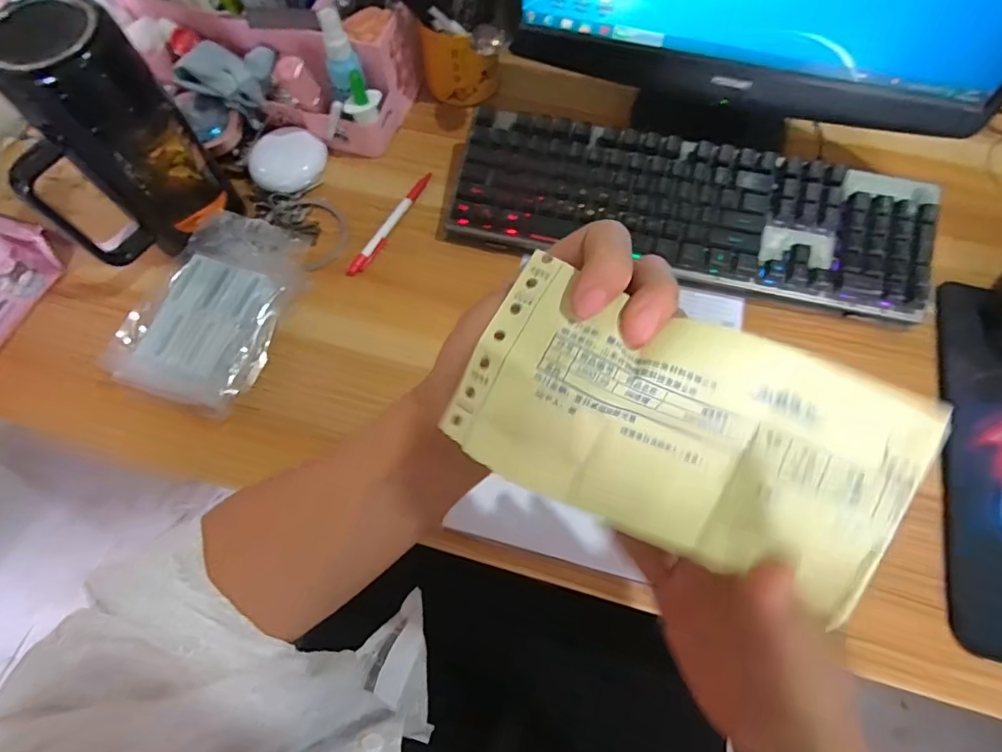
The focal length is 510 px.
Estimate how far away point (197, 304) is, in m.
0.423
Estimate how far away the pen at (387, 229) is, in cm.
50.7
